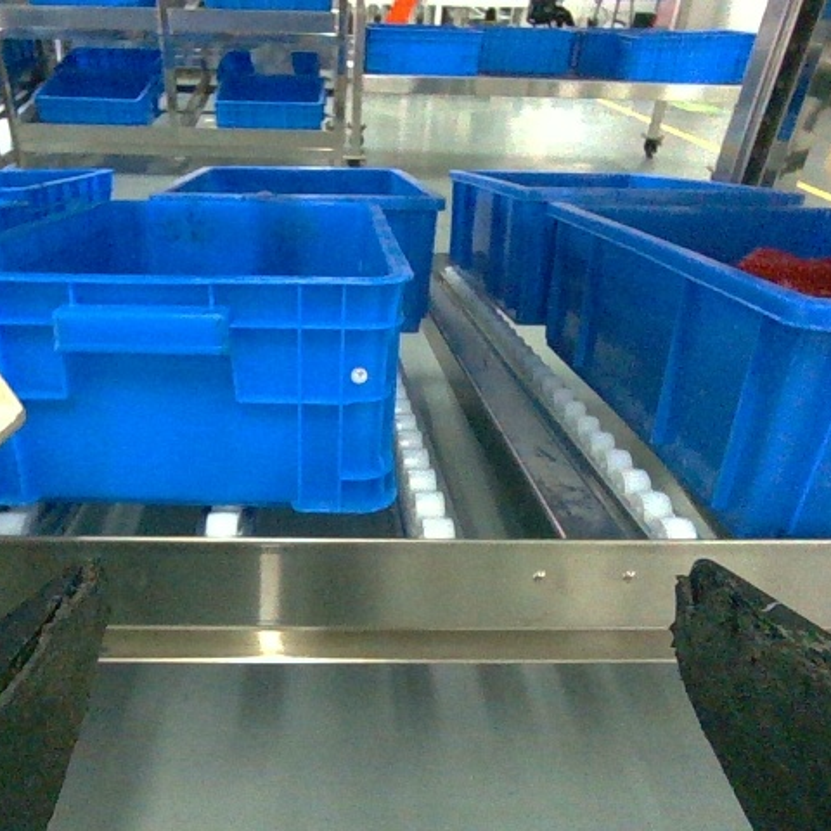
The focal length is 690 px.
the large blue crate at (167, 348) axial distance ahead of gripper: 29.6 centimetres.
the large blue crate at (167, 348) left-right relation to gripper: Left.
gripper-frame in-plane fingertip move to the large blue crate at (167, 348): Left: 10.6 centimetres, down: 9.0 centimetres.
